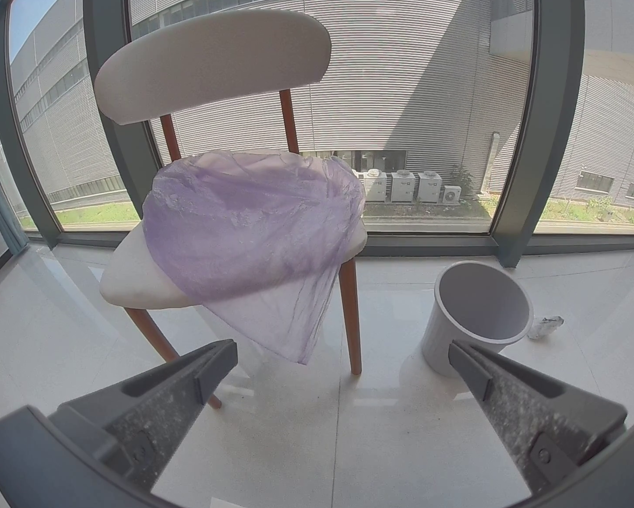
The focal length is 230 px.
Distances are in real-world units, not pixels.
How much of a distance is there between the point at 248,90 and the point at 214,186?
0.259 meters

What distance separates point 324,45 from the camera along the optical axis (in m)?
0.326

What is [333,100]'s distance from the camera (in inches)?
24.23

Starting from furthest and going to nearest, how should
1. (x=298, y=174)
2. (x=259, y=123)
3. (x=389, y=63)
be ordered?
(x=259, y=123) > (x=389, y=63) > (x=298, y=174)

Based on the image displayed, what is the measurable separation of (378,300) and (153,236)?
0.643 metres

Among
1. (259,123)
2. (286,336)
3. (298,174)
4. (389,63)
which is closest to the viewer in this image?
(286,336)

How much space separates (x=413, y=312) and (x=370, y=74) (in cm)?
74.6

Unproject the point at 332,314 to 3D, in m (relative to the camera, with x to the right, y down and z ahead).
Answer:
(0.046, 0.191, 0.706)

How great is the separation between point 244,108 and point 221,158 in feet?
1.393

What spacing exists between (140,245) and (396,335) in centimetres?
63.5

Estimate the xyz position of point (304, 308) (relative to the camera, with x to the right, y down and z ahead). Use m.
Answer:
(-0.013, 0.058, 0.242)

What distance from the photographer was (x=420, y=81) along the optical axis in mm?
531

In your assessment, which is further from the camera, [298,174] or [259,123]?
[259,123]

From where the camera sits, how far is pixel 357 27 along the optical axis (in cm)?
45.7

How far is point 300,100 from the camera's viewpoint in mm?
627

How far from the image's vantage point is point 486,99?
0.515 meters

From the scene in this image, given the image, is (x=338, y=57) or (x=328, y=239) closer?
(x=328, y=239)

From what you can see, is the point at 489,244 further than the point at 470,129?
Yes

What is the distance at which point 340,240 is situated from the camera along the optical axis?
0.862ft

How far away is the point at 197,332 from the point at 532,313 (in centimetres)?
90.2

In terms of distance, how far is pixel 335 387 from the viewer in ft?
1.754

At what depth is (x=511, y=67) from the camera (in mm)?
421

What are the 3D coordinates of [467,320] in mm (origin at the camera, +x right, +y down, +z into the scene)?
(421, 197, 558)
